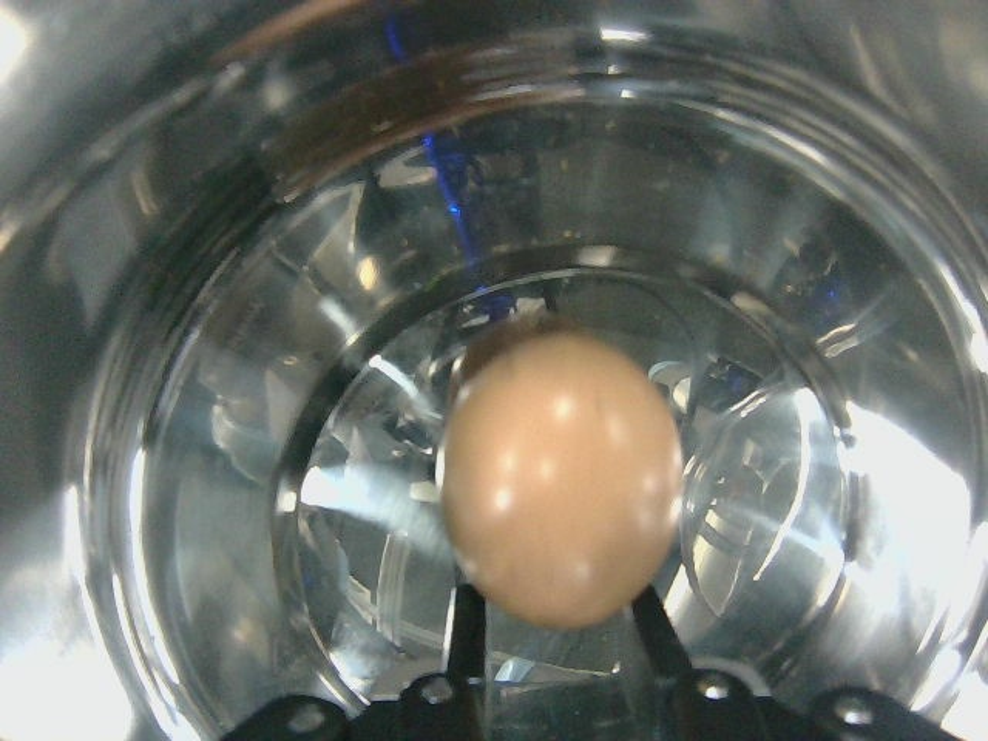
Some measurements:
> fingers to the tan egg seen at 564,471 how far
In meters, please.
about 0.038 m
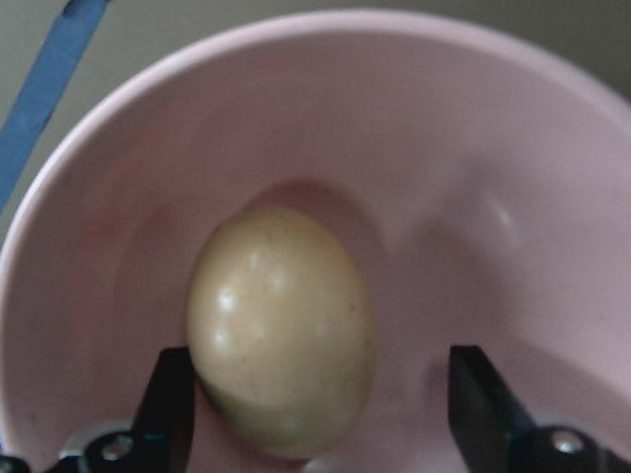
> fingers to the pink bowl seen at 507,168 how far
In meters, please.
about 0.074 m
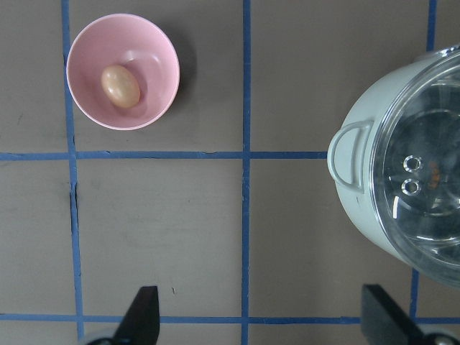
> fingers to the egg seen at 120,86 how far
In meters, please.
about 0.337 m
